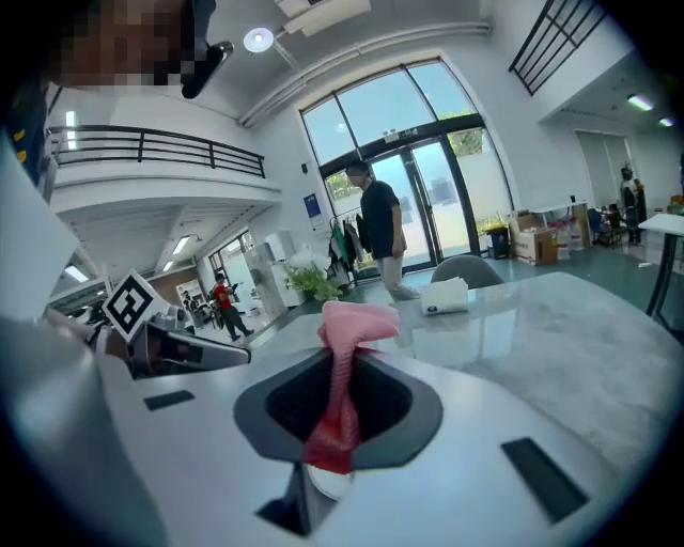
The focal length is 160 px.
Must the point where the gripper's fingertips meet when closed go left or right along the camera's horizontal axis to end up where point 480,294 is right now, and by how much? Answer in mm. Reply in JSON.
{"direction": "right", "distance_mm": 445}

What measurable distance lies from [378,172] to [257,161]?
2.660m

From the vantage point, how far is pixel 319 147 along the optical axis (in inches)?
115.71

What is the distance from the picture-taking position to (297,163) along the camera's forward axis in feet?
9.579

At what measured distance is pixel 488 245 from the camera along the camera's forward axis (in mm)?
2321

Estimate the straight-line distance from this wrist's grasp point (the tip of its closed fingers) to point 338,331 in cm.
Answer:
1.4

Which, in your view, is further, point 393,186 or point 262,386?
point 393,186

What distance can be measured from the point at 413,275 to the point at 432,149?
2.450 meters

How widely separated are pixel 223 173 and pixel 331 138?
2.209 m

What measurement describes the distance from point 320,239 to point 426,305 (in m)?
2.947

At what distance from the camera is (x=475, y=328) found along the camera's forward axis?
12.07 inches

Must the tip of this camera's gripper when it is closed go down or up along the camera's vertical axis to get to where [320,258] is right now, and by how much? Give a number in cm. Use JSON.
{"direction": "up", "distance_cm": 8.7}

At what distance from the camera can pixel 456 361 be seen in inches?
9.80

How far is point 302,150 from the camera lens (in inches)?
110.19

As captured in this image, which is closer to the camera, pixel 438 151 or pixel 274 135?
pixel 438 151

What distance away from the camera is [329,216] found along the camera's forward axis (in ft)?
9.914

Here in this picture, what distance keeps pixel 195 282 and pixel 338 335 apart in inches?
248.58

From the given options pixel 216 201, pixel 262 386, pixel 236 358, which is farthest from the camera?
pixel 216 201

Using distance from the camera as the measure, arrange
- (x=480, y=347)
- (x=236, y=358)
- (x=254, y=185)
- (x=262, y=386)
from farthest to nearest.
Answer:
(x=254, y=185) > (x=480, y=347) > (x=236, y=358) > (x=262, y=386)

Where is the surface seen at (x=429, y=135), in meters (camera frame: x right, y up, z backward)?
(1.553, 2.428, -2.207)

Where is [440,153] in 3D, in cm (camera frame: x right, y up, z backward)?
(177.8, 211.2, -229.4)

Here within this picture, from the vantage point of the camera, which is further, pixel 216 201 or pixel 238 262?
pixel 238 262

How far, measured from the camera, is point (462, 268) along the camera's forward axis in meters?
0.652

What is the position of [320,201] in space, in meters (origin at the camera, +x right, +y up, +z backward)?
(-0.459, 1.321, -2.996)

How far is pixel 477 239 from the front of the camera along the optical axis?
2.450 meters

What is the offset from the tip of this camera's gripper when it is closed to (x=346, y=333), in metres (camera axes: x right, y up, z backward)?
(0.009, 0.011, 0.008)

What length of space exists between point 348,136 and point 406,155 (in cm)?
121.5
